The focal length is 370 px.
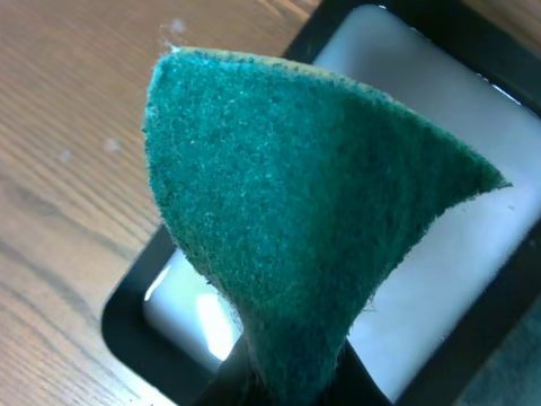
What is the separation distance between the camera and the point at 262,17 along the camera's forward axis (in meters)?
0.238

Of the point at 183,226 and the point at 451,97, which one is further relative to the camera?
the point at 451,97

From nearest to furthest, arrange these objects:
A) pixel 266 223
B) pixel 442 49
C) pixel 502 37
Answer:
pixel 266 223
pixel 502 37
pixel 442 49

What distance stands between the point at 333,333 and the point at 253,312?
0.014 m

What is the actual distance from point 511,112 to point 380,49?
90mm

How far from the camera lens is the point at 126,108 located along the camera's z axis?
0.250 meters

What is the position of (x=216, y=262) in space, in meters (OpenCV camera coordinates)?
(-0.009, 0.010, 0.063)

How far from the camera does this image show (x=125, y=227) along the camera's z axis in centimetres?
25.2

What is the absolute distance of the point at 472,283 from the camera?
22.3cm

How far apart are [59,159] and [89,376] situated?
5.89 inches

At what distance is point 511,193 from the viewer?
219 millimetres

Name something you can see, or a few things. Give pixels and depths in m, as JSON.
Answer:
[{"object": "green sponge", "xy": [312, 213], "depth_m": 0.058}]

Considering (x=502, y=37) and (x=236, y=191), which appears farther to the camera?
(x=502, y=37)

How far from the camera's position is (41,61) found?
10.06 inches

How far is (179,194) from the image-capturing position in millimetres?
64

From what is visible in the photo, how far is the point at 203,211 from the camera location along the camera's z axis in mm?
63

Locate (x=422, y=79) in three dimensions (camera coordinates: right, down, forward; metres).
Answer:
(0.095, -0.078, 0.224)

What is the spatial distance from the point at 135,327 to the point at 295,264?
20.7cm
